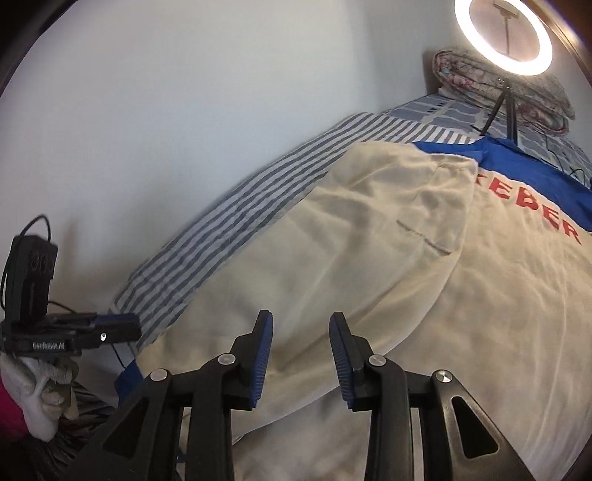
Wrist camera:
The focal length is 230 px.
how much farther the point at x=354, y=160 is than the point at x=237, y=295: 9cm
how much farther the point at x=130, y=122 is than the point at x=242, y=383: 16cm
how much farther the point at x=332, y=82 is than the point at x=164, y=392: 41cm
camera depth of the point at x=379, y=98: 58cm
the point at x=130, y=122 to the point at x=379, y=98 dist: 70cm
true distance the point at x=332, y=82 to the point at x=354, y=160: 33cm
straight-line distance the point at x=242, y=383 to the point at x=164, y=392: 3cm
